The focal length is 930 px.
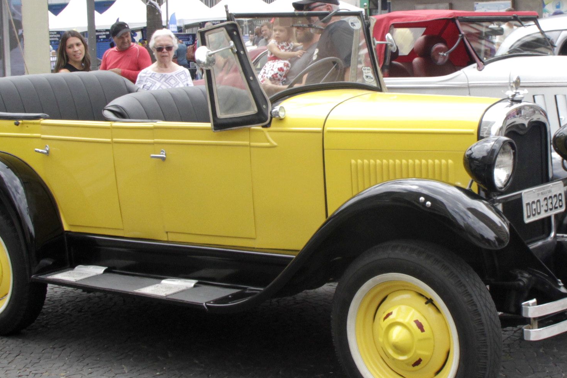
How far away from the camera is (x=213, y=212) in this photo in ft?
14.9

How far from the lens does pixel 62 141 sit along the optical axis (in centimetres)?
510

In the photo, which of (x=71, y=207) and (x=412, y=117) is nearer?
(x=412, y=117)

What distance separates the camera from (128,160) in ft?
15.8

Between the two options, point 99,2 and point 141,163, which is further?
point 99,2

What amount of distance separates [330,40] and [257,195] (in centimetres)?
96

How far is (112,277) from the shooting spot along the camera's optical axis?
15.8 feet

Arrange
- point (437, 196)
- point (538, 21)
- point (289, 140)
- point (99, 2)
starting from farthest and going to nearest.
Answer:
point (99, 2)
point (538, 21)
point (289, 140)
point (437, 196)

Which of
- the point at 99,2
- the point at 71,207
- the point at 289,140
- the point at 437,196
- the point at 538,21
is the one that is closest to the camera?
the point at 437,196

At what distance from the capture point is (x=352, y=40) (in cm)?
488

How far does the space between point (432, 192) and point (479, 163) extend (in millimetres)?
263

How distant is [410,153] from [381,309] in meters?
0.67

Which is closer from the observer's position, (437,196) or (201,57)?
(437,196)

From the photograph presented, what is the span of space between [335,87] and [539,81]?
332 centimetres

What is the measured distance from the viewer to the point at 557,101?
23.8 feet

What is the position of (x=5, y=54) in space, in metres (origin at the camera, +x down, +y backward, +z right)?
(-1.22, -8.49, -2.50)

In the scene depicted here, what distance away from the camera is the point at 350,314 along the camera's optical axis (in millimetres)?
3826

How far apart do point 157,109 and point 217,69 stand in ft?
2.56

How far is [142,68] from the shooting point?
9.91m

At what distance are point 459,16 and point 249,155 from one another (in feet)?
14.7

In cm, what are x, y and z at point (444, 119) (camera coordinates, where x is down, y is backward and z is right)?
(-30, -392, 69)

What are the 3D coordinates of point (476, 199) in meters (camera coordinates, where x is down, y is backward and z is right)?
(0.04, -3.59, 0.76)

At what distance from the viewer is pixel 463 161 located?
150 inches
